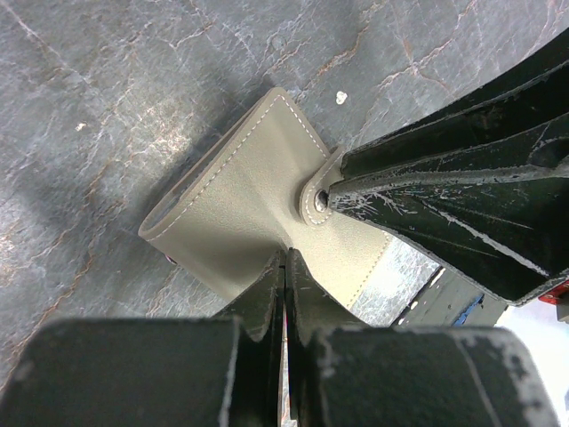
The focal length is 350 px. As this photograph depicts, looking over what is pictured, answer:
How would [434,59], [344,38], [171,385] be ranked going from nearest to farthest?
[171,385], [344,38], [434,59]

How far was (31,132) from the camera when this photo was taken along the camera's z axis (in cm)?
10.6

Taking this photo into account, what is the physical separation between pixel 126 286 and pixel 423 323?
210 mm

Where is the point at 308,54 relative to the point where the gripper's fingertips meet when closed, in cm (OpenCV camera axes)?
(1.1, -9.1, 0.5)

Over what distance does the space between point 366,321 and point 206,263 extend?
0.422 ft

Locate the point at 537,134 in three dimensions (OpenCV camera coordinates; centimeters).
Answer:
(6.5, -2.1, 9.1)

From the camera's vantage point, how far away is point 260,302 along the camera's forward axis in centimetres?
9.1

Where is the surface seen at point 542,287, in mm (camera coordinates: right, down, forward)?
(85, 24, 115)

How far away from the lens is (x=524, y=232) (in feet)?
0.377

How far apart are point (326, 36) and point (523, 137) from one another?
0.099m

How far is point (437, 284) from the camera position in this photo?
0.842 ft

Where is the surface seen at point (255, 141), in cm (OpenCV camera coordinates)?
(-1.3, -2.7, 12.9)

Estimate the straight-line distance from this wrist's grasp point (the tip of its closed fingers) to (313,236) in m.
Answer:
0.017

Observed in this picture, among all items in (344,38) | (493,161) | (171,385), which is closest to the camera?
(171,385)

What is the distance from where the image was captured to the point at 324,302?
0.299ft

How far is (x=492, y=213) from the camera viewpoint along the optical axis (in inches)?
4.58

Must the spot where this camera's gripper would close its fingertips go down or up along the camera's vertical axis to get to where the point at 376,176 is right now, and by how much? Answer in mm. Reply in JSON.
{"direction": "up", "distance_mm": 34}

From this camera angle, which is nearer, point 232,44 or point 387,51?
point 232,44

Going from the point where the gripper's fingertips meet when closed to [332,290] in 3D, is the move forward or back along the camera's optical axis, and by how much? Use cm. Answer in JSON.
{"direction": "forward", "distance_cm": 2.3}

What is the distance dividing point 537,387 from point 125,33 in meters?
0.135

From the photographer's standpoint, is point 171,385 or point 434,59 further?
point 434,59

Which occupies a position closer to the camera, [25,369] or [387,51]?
[25,369]

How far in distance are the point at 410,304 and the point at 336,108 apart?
0.490ft

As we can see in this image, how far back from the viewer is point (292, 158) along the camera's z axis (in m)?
0.140

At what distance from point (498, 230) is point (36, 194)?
0.495 feet

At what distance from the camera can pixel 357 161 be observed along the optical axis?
0.485 feet

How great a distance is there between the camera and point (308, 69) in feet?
0.511
